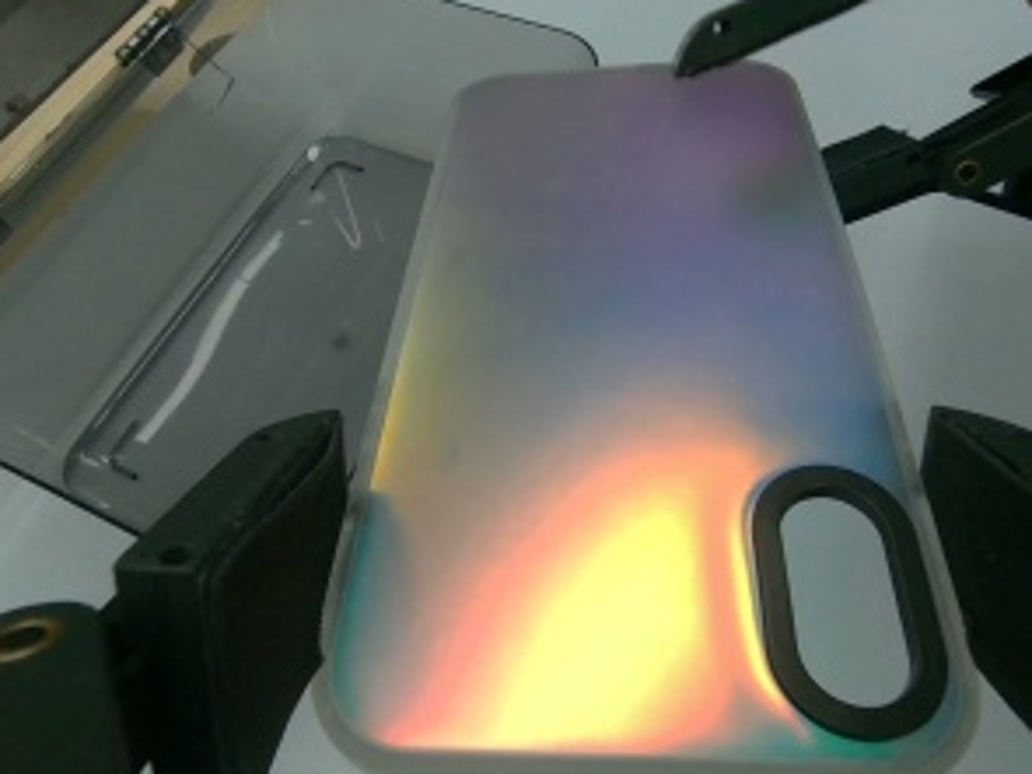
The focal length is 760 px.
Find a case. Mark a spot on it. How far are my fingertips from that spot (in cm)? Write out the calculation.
Where the fingertips would meet: pixel (614, 460), depth ≈ 11.4 cm
Case: pixel (638, 394), depth ≈ 9.4 cm
Forward = object depth − fingertip depth = 9.4 − 11.4 = -2.0 cm
Right of the fingertips ≈ 0.1 cm
Down from the fingertips ≈ -0.9 cm
Total distance = √(forward² + right² + down²) = √((-2.0)² + 0.1² + (-0.9)²) = 2.2 cm
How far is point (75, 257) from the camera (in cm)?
37.5
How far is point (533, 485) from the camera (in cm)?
8.9
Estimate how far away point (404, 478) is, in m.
0.092
